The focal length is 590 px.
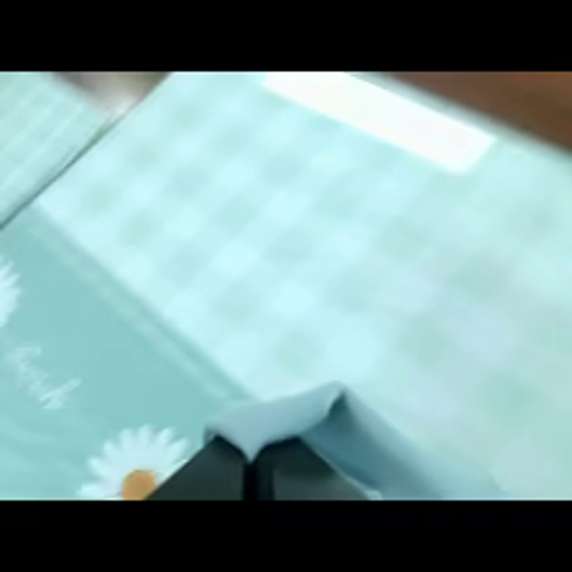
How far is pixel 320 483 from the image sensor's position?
0.138m

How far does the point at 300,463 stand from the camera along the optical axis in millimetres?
151

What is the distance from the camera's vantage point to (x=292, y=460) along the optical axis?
15.3 centimetres

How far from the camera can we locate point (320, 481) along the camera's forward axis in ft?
0.459
